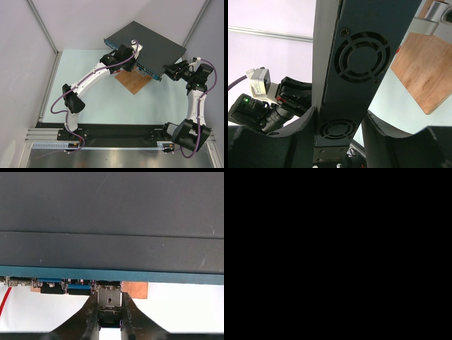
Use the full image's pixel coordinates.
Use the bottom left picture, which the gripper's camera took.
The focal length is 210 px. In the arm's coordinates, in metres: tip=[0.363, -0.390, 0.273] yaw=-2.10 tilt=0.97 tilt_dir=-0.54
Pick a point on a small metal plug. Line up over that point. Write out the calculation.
Small metal plug: pixel (110, 301)
Going straight down, the gripper lands at: (110, 295)
Error right in the picture ≈ 0.000 m
Error up in the picture ≈ -0.002 m
Picture right, in the arm's axes = (cos(yaw), sin(yaw)) = (cos(-2.10), sin(-2.10)) = (-0.505, -0.863)
Picture up, in the arm's axes = (-sin(yaw), cos(yaw)) = (0.863, -0.505)
Move = error right × picture right + error up × picture up = 0.000 × (-0.505, -0.863) + (-0.002) × (0.863, -0.505) = (-0.002, 0.001) m
Target = tip + move = (0.363, -0.390) + (-0.002, 0.001) = (0.361, -0.389) m
Distance to move = √((-0.002)² + 0.001²) = 0.002 m
Lined up to begin with (within 0.02 m)? 0.002 < 0.02, so yes
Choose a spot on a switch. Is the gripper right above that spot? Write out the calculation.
Switch: pixel (111, 195)
Going straight down, the gripper lands at: (110, 295)
Error right in the picture ≈ 0.001 m
Error up in the picture ≈ 0.047 m
Picture right, in the arm's axes = (cos(yaw), sin(yaw)) = (cos(-2.10), sin(-2.10)) = (-0.505, -0.863)
Picture up, in the arm's axes = (-sin(yaw), cos(yaw)) = (0.863, -0.505)
Move = error right × picture right + error up × picture up = 0.001 × (-0.505, -0.863) + 0.047 × (0.863, -0.505) = (0.040, -0.025) m
Target = tip + move = (0.363, -0.390) + (0.040, -0.025) = (0.403, -0.415) m
Distance to move = √(0.040² + (-0.025)²) = 0.047 m
Lined up (within 0.02 m)? 0.047 ≥ 0.02, so no
